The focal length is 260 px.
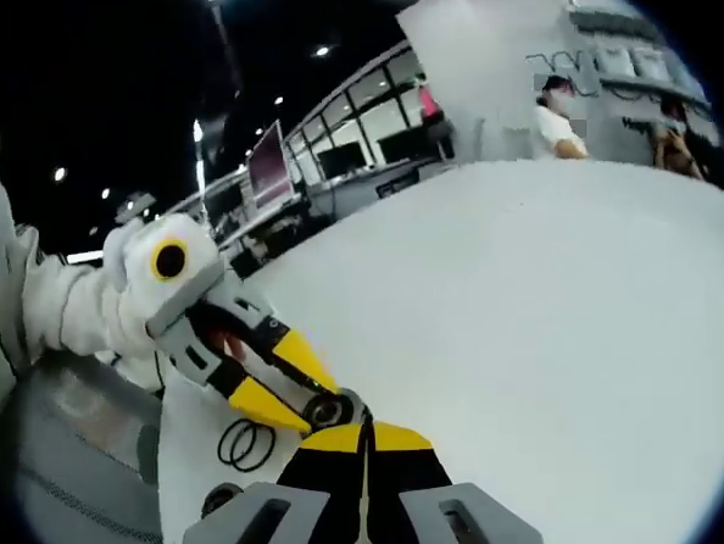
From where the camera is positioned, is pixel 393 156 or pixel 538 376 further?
pixel 393 156

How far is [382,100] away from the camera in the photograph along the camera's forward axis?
306.5 cm

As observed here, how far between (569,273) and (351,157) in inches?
108.31

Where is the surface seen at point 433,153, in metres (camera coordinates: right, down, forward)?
(0.712, -1.217, 2.347)

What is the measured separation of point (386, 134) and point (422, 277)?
146.42 inches

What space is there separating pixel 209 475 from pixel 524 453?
209mm

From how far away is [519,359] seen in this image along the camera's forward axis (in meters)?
0.129

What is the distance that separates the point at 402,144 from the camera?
2966 mm

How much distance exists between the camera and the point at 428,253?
316 millimetres

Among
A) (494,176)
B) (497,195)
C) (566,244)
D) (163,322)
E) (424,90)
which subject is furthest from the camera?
(424,90)

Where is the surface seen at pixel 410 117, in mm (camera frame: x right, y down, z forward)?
(622, -2053, 2924)

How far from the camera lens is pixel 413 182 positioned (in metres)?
2.180

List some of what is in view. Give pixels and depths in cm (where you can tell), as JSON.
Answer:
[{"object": "wheel", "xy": [328, 410], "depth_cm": 13.0}, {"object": "rings", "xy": [248, 442]}]

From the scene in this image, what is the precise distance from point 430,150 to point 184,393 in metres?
2.729

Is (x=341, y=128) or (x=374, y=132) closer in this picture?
(x=374, y=132)

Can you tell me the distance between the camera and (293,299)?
0.347 m

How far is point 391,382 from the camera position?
157mm

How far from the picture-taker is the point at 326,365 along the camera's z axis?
197 mm
